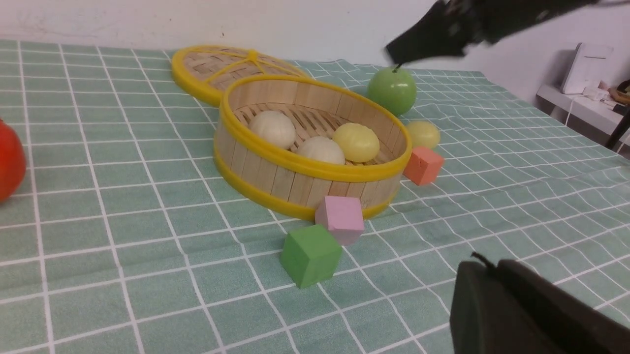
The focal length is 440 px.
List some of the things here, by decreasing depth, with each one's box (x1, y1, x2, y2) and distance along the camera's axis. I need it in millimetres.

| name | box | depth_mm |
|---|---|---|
| white device | [561, 43, 613, 94] | 1235 |
| yellow ball | [407, 120, 440, 149] | 635 |
| round wooden basket | [172, 45, 308, 107] | 628 |
| orange block | [404, 147, 444, 185] | 551 |
| yellow ball | [332, 122, 380, 163] | 493 |
| white ball | [249, 111, 296, 149] | 464 |
| white ball | [296, 136, 346, 165] | 445 |
| round wooden basket | [214, 75, 411, 220] | 422 |
| pink block | [315, 196, 365, 246] | 401 |
| green block | [280, 225, 342, 289] | 348 |

